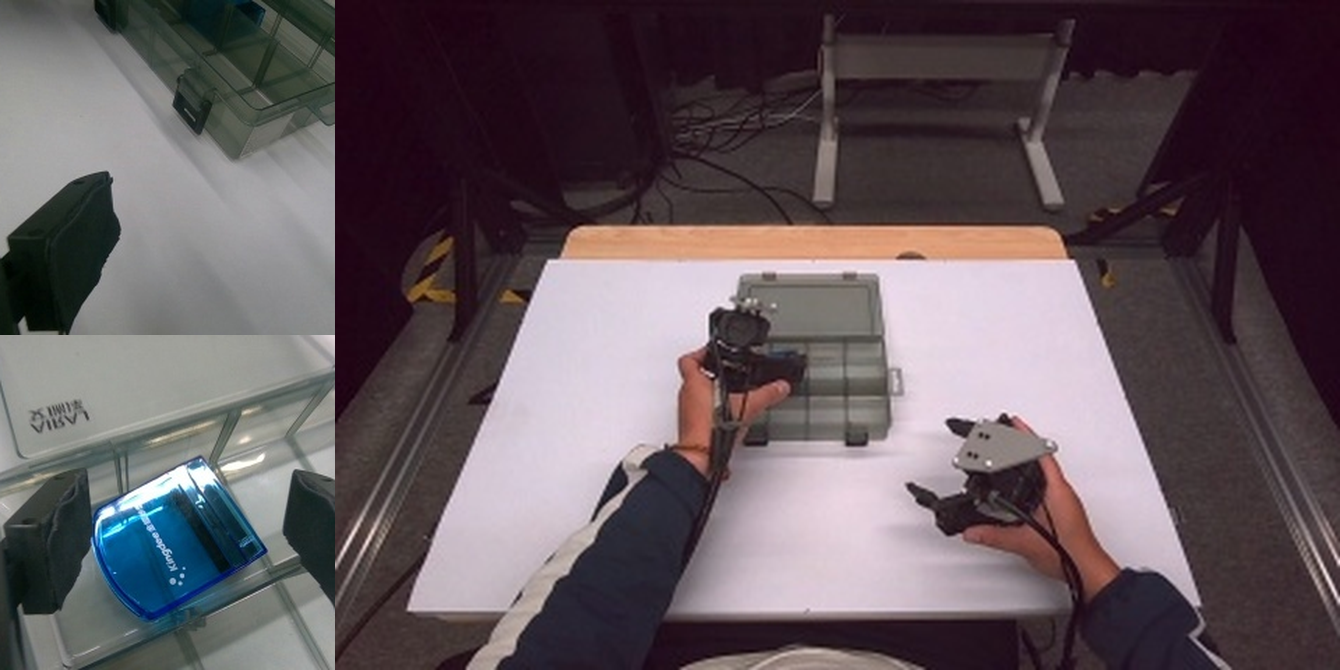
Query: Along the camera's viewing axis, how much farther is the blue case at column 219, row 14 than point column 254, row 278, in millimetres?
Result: 92mm farther.
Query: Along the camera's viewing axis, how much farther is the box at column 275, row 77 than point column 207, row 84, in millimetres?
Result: 39mm farther.
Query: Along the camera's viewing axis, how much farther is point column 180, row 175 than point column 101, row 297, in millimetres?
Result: 41mm farther.
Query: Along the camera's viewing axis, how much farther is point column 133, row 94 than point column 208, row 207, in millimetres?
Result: 45mm farther.
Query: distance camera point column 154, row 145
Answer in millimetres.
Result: Its depth is about 179mm.
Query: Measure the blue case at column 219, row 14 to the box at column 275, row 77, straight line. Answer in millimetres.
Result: Straight line: 72mm.
